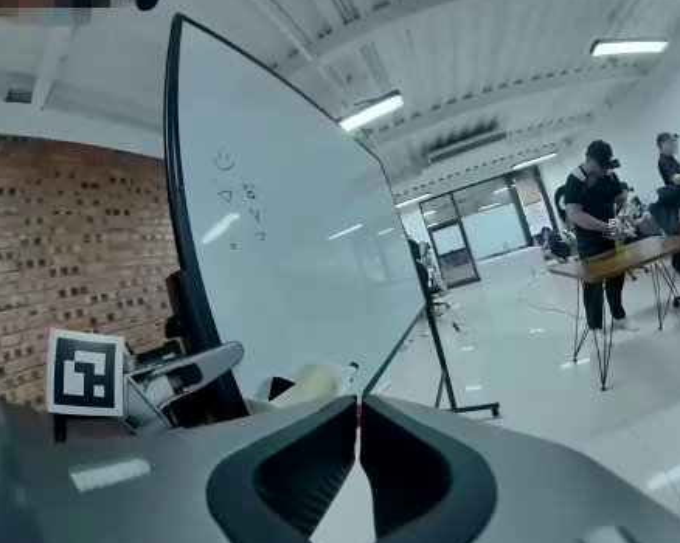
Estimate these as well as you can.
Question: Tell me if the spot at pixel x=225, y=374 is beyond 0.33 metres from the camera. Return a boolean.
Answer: false

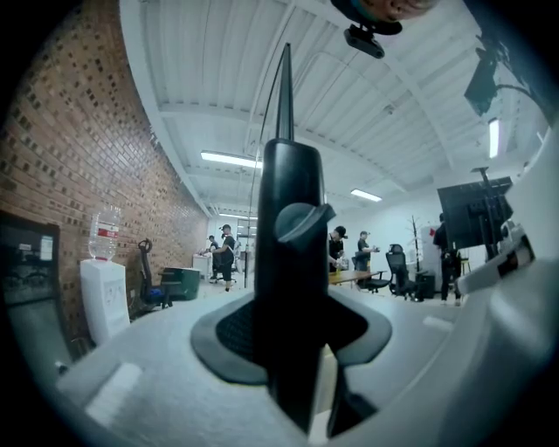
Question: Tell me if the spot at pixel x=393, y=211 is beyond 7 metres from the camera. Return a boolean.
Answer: false

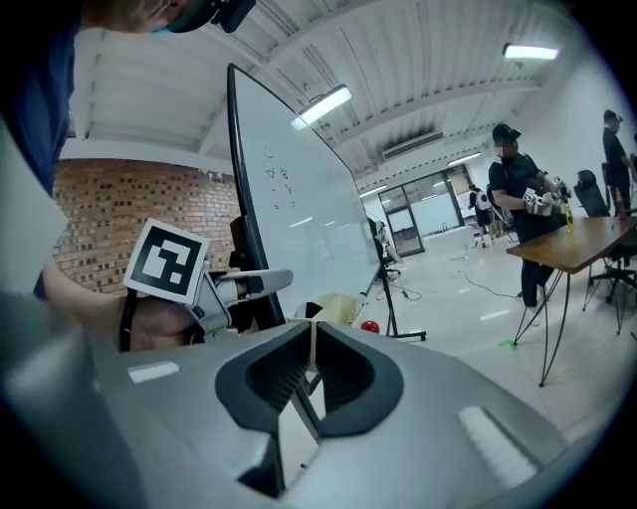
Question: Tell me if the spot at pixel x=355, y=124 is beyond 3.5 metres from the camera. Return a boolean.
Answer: false

